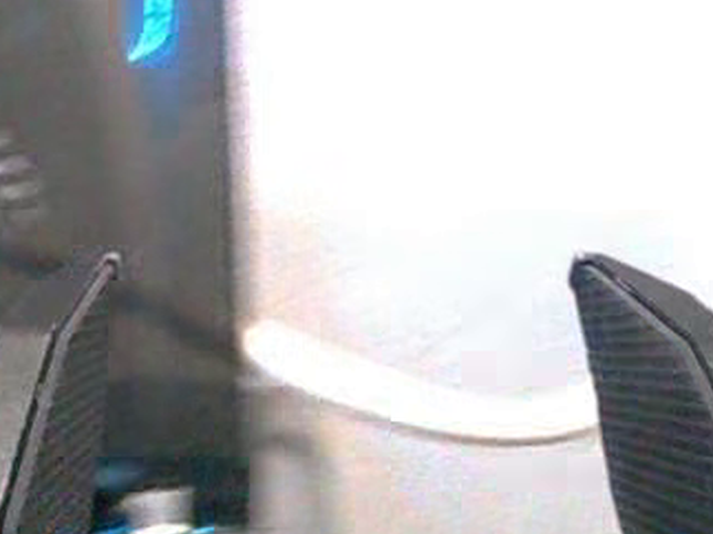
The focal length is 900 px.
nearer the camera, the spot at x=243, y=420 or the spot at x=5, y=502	the spot at x=5, y=502
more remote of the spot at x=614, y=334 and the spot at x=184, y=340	the spot at x=184, y=340
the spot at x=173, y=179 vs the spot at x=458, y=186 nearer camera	the spot at x=173, y=179
